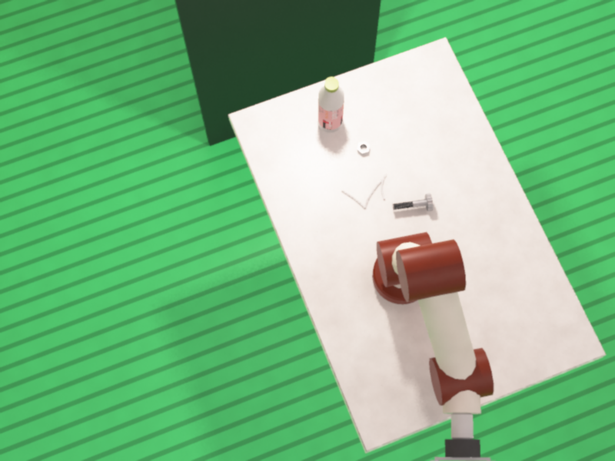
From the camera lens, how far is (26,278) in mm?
3030

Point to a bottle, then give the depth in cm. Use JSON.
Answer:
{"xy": [330, 106], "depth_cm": 210.4}

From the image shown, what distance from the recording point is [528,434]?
2.865m

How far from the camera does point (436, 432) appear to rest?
2.869 metres

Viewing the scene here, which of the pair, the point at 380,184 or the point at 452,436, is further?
the point at 380,184

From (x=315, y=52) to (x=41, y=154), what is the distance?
3.130 feet

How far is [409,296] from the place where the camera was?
67.50 inches

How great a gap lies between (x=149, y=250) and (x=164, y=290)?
0.451ft

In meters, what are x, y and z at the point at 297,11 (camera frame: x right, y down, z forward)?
(-0.027, -0.579, 2.639)

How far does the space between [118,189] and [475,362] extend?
1587 mm

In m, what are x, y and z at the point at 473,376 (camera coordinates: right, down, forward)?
(0.313, 0.276, 1.875)

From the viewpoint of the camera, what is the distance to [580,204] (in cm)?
310.2

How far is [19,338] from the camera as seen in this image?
9.736ft

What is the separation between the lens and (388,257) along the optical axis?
6.395 feet

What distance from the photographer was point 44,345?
2.960 meters

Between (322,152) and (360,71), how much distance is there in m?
0.219

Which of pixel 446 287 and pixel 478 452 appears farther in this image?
pixel 478 452

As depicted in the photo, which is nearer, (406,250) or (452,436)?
(406,250)
